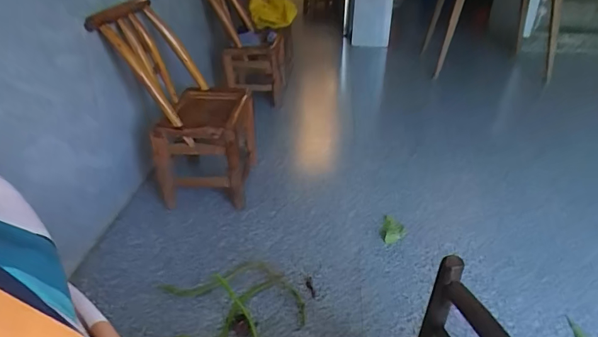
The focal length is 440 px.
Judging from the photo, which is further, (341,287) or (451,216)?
(451,216)

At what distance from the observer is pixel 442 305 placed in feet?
2.396

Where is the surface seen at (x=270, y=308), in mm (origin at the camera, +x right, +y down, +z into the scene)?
(-70, 350, 1084)

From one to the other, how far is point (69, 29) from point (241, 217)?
716mm

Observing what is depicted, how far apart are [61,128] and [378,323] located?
91.6 centimetres

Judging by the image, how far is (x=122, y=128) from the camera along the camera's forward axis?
51.31 inches

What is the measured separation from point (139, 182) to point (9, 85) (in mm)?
564

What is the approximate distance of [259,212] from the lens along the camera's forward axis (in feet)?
4.703

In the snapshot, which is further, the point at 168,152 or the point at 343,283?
the point at 168,152

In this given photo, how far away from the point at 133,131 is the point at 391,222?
2.806 ft

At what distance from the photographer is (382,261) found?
1259mm

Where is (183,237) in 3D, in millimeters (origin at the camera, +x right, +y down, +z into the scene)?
(-350, 210, 1317)

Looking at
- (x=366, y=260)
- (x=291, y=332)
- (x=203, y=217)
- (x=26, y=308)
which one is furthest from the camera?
(x=203, y=217)

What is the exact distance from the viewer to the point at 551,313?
111.1 cm

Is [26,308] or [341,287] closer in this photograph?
[26,308]

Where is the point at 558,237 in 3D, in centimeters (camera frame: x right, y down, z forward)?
(82.0, 22.0, 140.6)

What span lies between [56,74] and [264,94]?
3.966ft

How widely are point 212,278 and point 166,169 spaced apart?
0.412 meters

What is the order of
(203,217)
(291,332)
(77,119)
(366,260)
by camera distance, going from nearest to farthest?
(291,332) < (77,119) < (366,260) < (203,217)

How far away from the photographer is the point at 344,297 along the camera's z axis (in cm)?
113.1

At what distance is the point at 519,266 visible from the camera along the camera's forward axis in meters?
1.263

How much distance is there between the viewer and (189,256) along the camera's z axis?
124.9cm

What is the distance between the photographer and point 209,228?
134.7 cm
